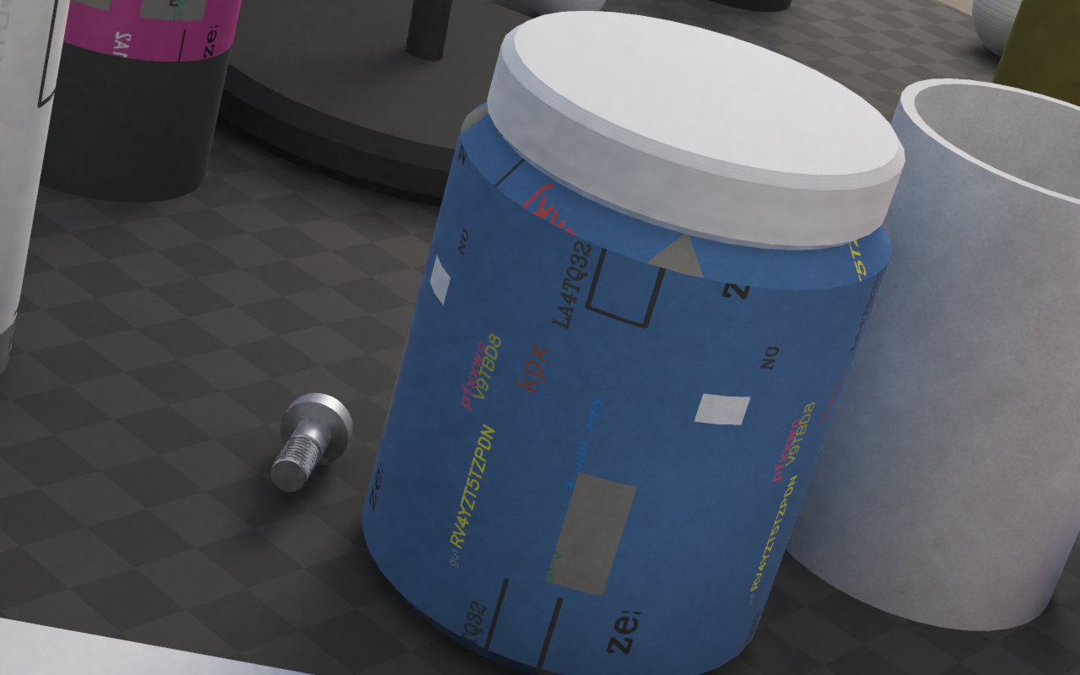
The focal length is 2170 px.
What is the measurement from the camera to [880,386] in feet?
1.527

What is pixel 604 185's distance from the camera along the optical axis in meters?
0.379

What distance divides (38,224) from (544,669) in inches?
7.94

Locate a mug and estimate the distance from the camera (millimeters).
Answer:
(963, 373), 454 millimeters

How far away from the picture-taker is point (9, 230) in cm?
44.1

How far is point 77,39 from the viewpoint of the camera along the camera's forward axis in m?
0.545

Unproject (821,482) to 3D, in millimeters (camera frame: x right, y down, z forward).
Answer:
(62, 32, 481)

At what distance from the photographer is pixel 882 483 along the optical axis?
1.542ft

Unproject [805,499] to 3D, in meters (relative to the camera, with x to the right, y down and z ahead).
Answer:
(0.059, 0.036, 0.486)

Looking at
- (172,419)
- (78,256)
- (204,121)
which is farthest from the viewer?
(204,121)

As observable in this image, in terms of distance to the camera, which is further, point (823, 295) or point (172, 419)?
point (172, 419)

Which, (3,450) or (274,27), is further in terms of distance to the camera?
(274,27)

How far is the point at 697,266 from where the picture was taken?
379mm

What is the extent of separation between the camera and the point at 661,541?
0.403 metres

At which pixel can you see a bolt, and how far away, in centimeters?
(310, 439), 45.9 centimeters

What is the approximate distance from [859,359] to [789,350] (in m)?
0.082

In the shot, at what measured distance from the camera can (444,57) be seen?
67.7 centimetres

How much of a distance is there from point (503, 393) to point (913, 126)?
0.383 feet

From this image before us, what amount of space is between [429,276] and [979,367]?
120 millimetres
